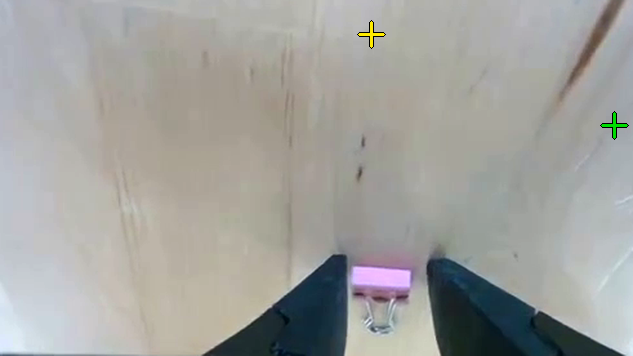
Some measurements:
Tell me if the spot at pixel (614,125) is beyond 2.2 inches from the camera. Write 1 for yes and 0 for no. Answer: 1
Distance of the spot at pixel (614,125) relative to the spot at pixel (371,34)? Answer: 2.0 inches
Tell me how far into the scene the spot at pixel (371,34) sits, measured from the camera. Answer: 3.1 inches
